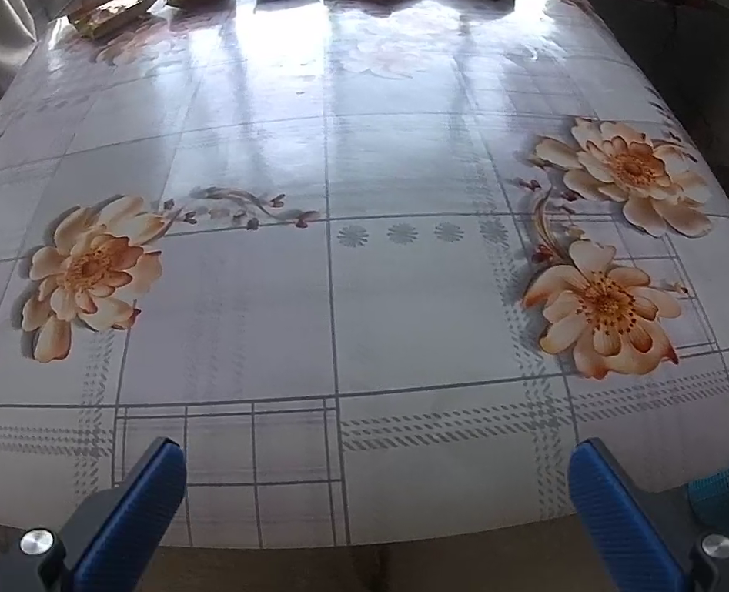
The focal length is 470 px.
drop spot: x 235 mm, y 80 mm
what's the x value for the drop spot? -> 235 mm
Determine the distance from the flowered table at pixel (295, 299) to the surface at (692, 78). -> 51 inches
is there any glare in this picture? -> yes, bright light is reflecting strongly off the far end of the table.
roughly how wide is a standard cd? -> a standard cd is about 12 cm across.
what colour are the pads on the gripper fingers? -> dark blue
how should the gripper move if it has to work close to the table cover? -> come down slowly and stop just above the surface so the fingers don't snag or drag the cover.
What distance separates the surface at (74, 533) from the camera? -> 3 inches
